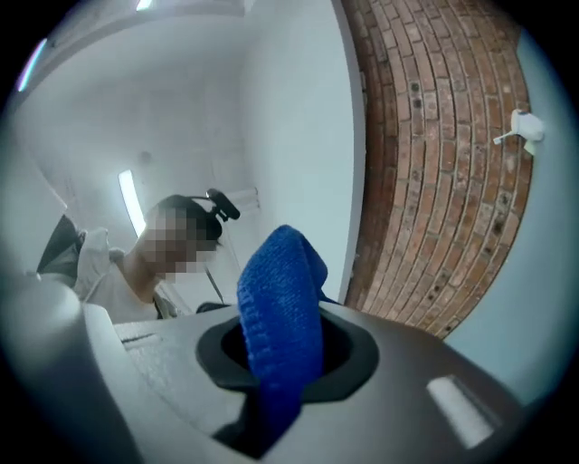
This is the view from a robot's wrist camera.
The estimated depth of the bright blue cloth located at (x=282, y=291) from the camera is 7.6 centimetres.
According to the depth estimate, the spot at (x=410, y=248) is 50.8 centimetres from the camera.
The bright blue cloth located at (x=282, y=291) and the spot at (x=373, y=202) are 71.4 centimetres apart.
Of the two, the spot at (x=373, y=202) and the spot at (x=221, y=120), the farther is the spot at (x=221, y=120).
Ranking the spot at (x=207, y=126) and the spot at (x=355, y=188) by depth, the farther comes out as the spot at (x=207, y=126).
